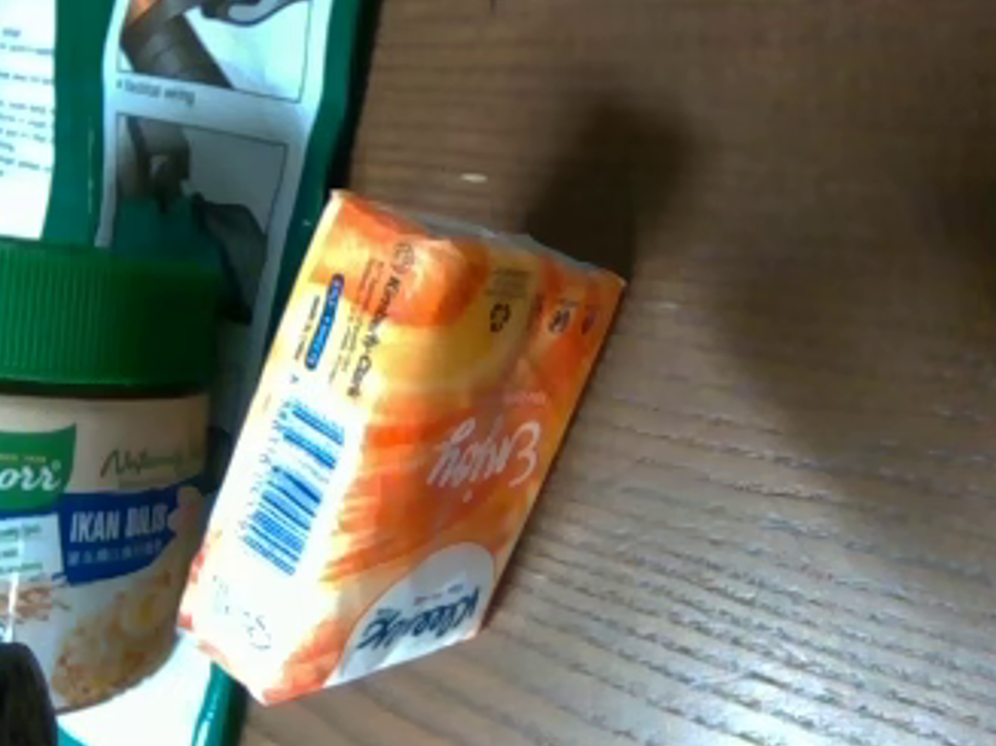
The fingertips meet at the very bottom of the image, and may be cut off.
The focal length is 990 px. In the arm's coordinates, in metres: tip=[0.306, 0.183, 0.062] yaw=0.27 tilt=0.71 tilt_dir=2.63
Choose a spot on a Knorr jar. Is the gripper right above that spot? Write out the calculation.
Knorr jar: at (13, 449)
Spot straight below the gripper: (775, 604)
Offset right in the picture ≈ -0.111 m
Offset up in the picture ≈ 0.023 m
Picture right, in the arm's axes = (cos(yaw), sin(yaw)) = (cos(0.27), sin(0.27)) = (0.964, 0.267)
Picture up, in the arm's axes = (-sin(yaw), cos(yaw)) = (-0.267, 0.964)
Move = offset right · picture right + offset up · picture up = -0.111 · (0.964, 0.267) + 0.023 · (-0.267, 0.964) = (-0.113, -0.007) m
Target = tip + move = (0.306, 0.183) + (-0.113, -0.007) = (0.193, 0.176) m
Distance to move = √((-0.113)² + (-0.007)²) = 0.113 m
Lined up (within 0.02 m)? 0.113 ≥ 0.02, so no
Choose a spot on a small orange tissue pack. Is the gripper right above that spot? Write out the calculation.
Small orange tissue pack: at (449, 321)
Spot straight below the gripper: (775, 604)
Offset right in the picture ≈ -0.030 m
Offset up in the picture ≈ 0.042 m
Picture right, in the arm's axes = (cos(yaw), sin(yaw)) = (cos(0.27), sin(0.27)) = (0.964, 0.267)
Picture up, in the arm's axes = (-sin(yaw), cos(yaw)) = (-0.267, 0.964)
Move = offset right · picture right + offset up · picture up = -0.030 · (0.964, 0.267) + 0.042 · (-0.267, 0.964) = (-0.040, 0.032) m
Target = tip + move = (0.306, 0.183) + (-0.040, 0.032) = (0.266, 0.215) m
Distance to move = √((-0.040)² + 0.032²) = 0.051 m
Lined up (within 0.02 m)? 0.051 ≥ 0.02, so no
